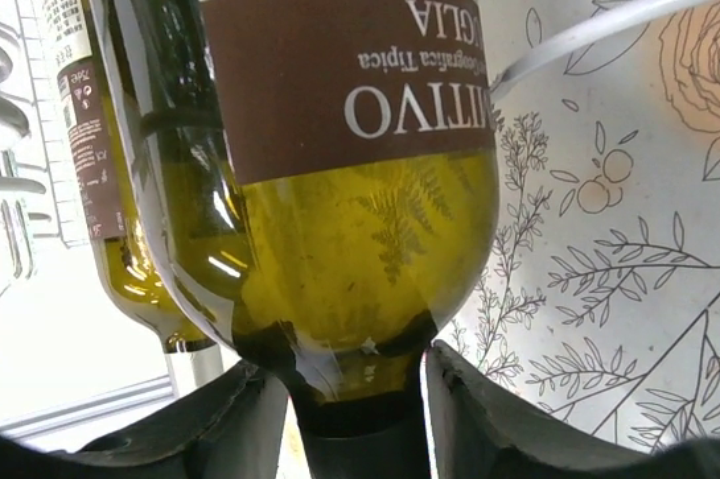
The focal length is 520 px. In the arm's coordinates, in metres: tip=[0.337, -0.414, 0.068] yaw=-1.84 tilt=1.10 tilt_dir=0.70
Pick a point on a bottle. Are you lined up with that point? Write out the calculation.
Bottle: at (131, 281)
Going straight down, the gripper lands at: (496, 305)
Offset right in the picture ≈ -0.155 m
Offset up in the picture ≈ -0.023 m, ignoring height (the point only appears above the landing spot because of the viewpoint)
Picture right, in the arm's axes = (cos(yaw), sin(yaw)) = (cos(-1.84), sin(-1.84)) = (-0.266, -0.964)
Picture up, in the arm's axes = (-sin(yaw), cos(yaw)) = (0.964, -0.266)
Move = offset right * picture right + offset up * picture up = -0.155 * (-0.266, -0.964) + (-0.023) * (0.964, -0.266) = (0.019, 0.156) m
New position = tip + move = (0.337, -0.414) + (0.019, 0.156) = (0.356, -0.258) m
Length of the move = sqrt(0.019^2 + 0.156^2) = 0.157 m
Lined up (within 0.02 m)? 0.157 >= 0.02, so no
